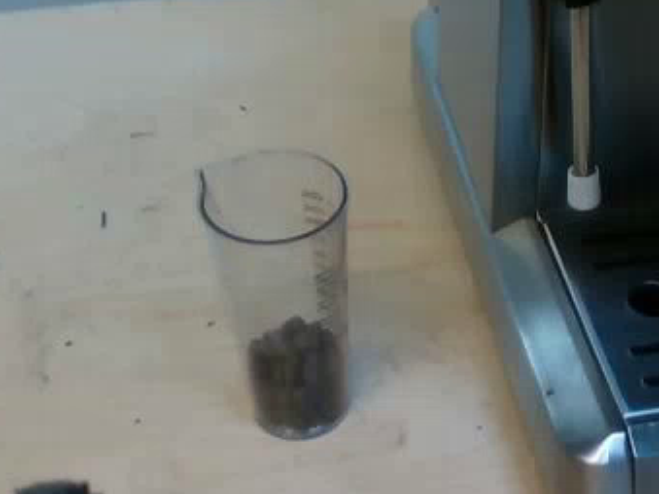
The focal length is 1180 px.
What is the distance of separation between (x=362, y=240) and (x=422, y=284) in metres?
0.043

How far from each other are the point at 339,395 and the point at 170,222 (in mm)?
155

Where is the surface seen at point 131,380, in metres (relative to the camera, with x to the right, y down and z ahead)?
(-0.084, 0.057, 0.508)

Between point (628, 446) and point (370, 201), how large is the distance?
22.6 cm

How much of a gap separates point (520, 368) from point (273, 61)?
0.299 m

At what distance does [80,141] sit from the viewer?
63.8cm

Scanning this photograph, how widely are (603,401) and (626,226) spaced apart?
9.5 cm

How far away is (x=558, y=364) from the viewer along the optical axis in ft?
1.397

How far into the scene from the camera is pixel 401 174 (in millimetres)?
599

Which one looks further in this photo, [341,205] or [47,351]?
[47,351]

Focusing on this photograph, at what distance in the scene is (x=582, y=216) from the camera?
0.480 metres

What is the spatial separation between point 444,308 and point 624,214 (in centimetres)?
9.4

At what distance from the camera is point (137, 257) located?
565 mm

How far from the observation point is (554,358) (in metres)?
0.428

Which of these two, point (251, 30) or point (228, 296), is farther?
point (251, 30)

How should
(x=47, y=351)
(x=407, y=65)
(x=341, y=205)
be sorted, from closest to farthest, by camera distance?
1. (x=341, y=205)
2. (x=47, y=351)
3. (x=407, y=65)

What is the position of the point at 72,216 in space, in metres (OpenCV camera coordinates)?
(-0.125, -0.014, 0.591)

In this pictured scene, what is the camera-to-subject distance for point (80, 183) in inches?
24.04

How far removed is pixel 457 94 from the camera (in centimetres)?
52.1

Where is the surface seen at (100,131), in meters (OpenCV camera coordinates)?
(-0.121, -0.061, 0.643)

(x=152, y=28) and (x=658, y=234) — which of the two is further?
(x=152, y=28)

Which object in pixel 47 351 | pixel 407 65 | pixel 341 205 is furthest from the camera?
pixel 407 65

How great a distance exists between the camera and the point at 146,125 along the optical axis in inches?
25.39
